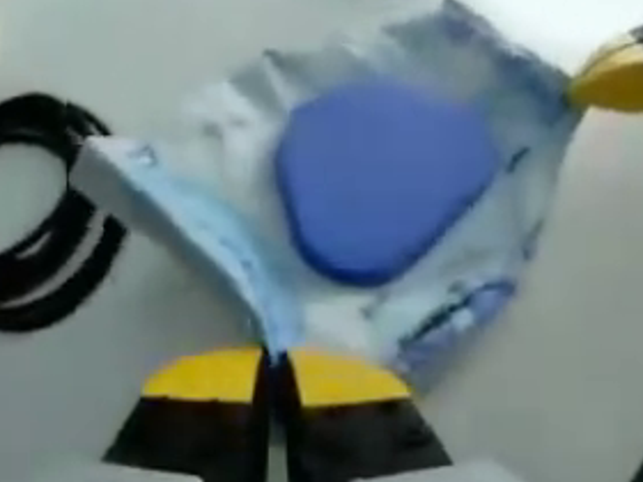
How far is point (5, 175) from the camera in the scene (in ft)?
0.601

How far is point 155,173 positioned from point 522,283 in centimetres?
17.3

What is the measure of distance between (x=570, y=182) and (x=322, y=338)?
199 mm

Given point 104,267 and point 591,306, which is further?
point 591,306

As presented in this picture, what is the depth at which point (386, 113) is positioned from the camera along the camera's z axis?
0.200 metres

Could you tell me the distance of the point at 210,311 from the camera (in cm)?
18.2

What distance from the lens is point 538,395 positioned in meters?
0.194

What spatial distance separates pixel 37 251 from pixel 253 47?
162 millimetres

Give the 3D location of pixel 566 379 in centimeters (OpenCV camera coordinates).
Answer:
(11.2, 6.8, 20.0)

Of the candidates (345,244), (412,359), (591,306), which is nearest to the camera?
(412,359)

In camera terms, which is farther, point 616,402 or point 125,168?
point 616,402

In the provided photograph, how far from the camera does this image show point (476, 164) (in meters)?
0.197

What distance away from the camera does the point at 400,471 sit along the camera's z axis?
0.073 meters

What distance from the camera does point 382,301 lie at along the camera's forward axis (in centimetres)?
16.0

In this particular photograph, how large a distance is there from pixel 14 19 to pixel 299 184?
0.209 metres

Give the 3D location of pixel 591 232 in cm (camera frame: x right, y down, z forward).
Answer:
(15.1, 0.2, 24.4)

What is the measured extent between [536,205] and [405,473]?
15.3 centimetres

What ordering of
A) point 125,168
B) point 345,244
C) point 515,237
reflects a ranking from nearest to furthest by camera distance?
point 125,168
point 345,244
point 515,237

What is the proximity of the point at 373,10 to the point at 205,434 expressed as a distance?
288mm

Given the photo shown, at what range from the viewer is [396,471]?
0.073 m

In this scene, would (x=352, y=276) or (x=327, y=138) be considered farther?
(x=327, y=138)

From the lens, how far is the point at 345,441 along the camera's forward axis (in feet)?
0.272

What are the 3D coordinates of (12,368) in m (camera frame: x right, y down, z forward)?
(-0.111, 0.053, 0.151)
